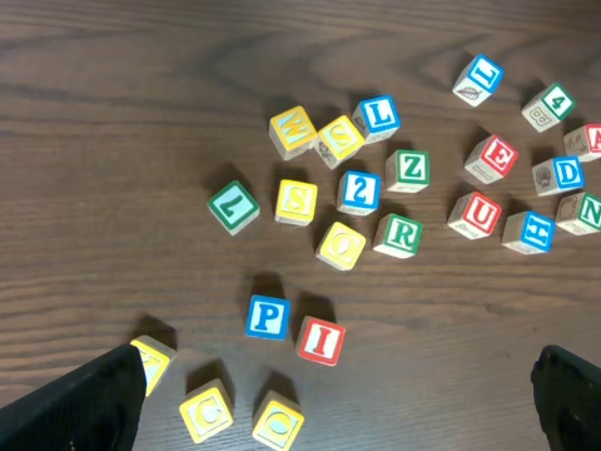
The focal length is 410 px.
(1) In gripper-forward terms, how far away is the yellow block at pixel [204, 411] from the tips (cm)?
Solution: 13.2 cm from the fingertips.
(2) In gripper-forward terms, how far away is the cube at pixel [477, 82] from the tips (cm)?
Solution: 32.9 cm from the fingertips.
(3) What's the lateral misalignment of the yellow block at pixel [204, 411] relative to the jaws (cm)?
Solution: Probably 9.3 cm to the left.
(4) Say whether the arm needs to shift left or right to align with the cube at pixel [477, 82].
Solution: Right, as far as I can tell.
